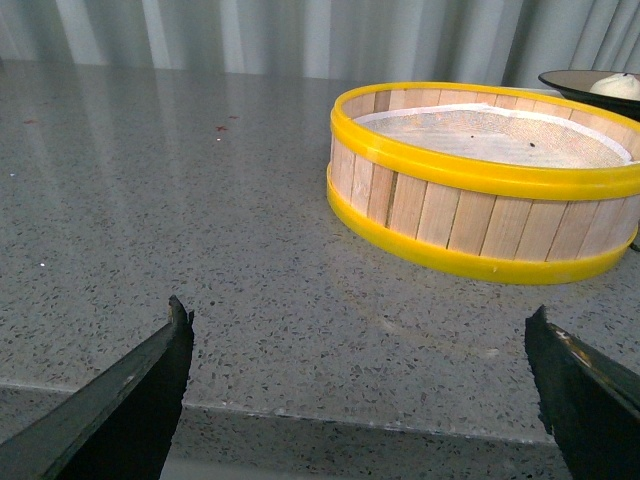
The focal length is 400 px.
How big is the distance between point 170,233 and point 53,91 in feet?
1.618

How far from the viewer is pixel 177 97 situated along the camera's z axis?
577 millimetres

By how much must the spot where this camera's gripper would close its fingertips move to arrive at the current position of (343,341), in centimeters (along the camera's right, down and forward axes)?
(0.2, 2.3, 8.2)

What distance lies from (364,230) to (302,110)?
33.3cm

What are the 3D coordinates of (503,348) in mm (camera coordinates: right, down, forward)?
(85, 47, 183)

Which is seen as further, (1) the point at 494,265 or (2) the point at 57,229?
(2) the point at 57,229

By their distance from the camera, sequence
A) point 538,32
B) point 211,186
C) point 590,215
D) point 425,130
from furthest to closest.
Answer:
point 538,32 > point 425,130 > point 211,186 > point 590,215

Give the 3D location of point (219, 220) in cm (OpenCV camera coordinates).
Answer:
(-6.9, -1.7, 27.3)

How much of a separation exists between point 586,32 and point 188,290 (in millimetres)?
784

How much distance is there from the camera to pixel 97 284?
21.0 centimetres

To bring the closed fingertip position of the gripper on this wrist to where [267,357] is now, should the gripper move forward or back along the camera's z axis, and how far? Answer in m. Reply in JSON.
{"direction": "forward", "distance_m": 0.072}

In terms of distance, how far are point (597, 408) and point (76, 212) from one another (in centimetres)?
30.4

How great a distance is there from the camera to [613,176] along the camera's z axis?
0.199 m

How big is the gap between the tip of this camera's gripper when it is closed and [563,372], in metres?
0.047

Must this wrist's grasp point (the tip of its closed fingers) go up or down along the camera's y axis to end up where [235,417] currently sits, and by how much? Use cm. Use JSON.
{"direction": "down", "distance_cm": 4.5}

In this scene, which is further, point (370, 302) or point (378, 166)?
point (378, 166)

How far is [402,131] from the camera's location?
36.4 centimetres

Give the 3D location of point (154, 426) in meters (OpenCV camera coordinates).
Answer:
(-0.034, 0.037, 0.080)

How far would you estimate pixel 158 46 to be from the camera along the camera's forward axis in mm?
716

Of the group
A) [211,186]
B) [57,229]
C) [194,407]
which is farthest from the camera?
[211,186]

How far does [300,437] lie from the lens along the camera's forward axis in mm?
155

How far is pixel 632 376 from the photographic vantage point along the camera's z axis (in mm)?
76

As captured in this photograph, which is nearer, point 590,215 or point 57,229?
point 590,215

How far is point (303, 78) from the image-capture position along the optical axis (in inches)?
29.25

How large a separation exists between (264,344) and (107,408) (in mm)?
115

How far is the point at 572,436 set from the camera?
0.274 feet

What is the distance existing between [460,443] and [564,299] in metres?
0.114
